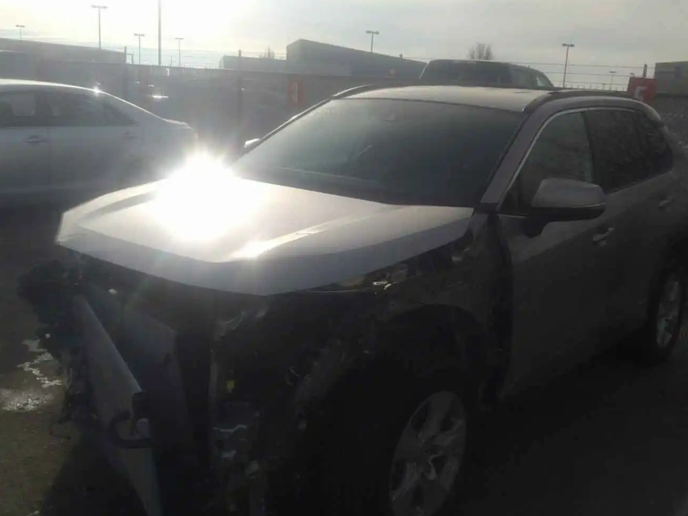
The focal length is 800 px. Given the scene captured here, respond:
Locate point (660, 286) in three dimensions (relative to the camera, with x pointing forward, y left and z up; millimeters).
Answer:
(5194, -2077, -187)

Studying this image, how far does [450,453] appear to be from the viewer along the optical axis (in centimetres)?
333

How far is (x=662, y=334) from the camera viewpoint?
216 inches

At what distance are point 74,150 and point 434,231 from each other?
711cm

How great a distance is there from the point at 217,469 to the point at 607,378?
3362 millimetres

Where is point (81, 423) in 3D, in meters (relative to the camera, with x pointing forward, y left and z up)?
(3.40, 1.09, -0.69)

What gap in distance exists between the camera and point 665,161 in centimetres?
526

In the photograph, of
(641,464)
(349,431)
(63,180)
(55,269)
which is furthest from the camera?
(63,180)

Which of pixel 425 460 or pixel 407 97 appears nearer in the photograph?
pixel 425 460

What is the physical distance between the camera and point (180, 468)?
9.58ft

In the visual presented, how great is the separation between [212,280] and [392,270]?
2.30 ft

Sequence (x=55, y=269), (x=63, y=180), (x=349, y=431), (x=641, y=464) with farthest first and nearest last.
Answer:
(x=63, y=180), (x=641, y=464), (x=55, y=269), (x=349, y=431)

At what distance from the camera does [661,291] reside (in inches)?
206

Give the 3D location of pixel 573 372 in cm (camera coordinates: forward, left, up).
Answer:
(525, -151, -75)

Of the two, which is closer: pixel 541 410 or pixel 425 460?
pixel 425 460

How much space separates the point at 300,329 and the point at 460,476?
1.13m

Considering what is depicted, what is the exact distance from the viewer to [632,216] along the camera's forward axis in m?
4.59

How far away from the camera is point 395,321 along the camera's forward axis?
3.02 metres

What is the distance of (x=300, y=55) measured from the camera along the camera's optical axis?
42642 mm

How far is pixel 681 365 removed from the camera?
567cm

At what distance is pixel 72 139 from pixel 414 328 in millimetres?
7316

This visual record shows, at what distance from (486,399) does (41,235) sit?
248 inches

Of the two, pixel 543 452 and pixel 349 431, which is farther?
pixel 543 452
